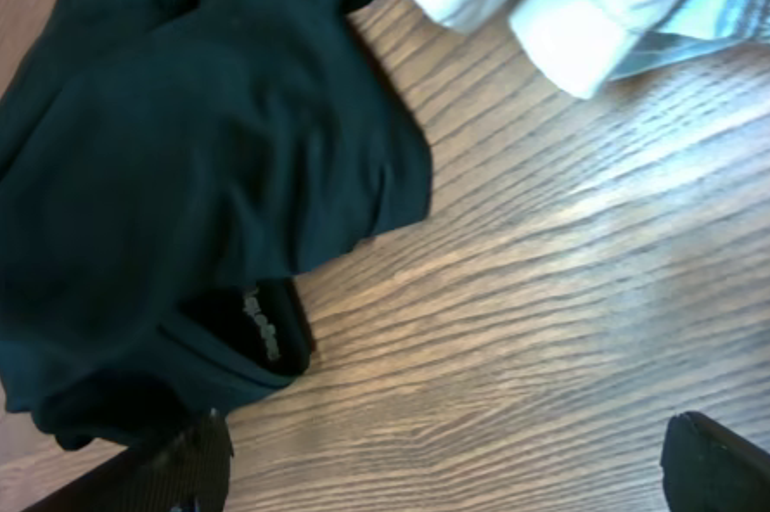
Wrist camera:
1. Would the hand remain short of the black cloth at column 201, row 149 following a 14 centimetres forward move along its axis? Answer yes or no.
Yes.
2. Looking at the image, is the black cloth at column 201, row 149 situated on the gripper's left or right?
Left.
